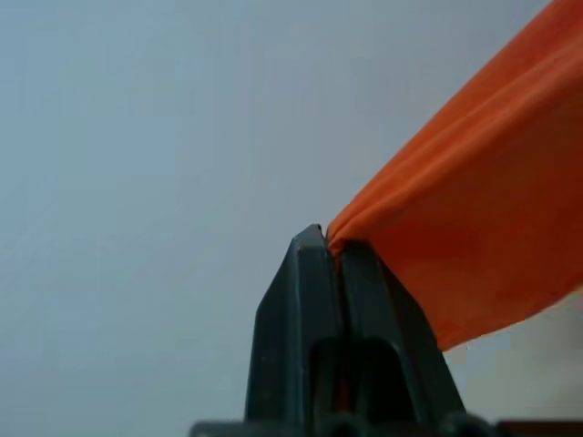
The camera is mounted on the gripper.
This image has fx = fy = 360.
**Question:** Give me the range from the camera to point x=301, y=255. I need it in inches.
**Answer:** 3.0 in

**Question:** Point x=417, y=317 — depth in inches?
**Answer:** 2.7 in

**Question:** Is point x=357, y=220 less than 8 in away from where the picture was taken?
**Answer:** yes

**Question:** What's the distance to point x=253, y=380 from the camera position in inches?
**Answer:** 2.4 in

**Question:** am i right that point x=301, y=313 is further from camera than point x=334, y=223
**Answer:** no

